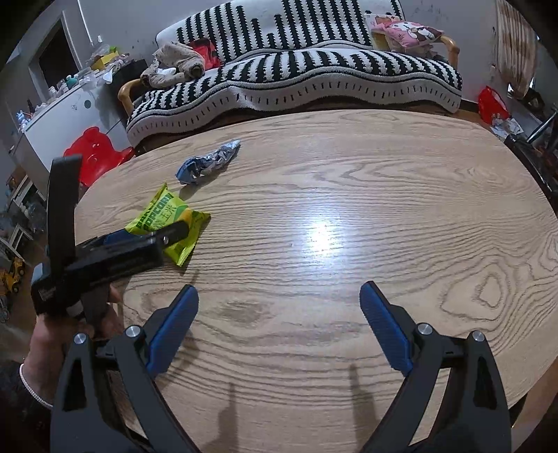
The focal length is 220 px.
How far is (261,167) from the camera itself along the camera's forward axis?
11.82 inches

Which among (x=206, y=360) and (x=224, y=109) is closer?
(x=206, y=360)

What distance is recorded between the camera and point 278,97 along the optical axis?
0.708m

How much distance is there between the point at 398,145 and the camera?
0.281 metres

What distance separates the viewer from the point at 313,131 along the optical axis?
13.17 inches

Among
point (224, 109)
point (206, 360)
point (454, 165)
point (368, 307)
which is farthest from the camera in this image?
point (224, 109)

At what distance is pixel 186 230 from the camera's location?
7.72 inches

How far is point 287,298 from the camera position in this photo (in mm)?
184

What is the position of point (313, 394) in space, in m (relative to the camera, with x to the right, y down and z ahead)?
(0.026, 0.132, 0.129)

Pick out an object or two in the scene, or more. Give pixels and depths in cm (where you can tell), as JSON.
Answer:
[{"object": "wrapper", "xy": [209, 161], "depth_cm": 29.4}, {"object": "black-and-white striped sofa", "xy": [296, 80], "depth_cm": 65.6}, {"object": "pink cushion", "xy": [404, 31]}, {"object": "popcorn bag", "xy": [167, 223]}, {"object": "red plastic chair", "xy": [93, 149]}]

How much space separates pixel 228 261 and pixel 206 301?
0.161 feet

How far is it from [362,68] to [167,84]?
2.967ft

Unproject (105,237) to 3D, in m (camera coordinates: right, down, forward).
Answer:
(-0.199, 0.011, 0.183)

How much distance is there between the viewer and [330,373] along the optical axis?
13.8cm

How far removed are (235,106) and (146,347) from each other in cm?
86.2

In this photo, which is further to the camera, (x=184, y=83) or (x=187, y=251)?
(x=184, y=83)

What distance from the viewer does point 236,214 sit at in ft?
0.837

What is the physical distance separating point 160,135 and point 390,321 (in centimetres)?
107.9
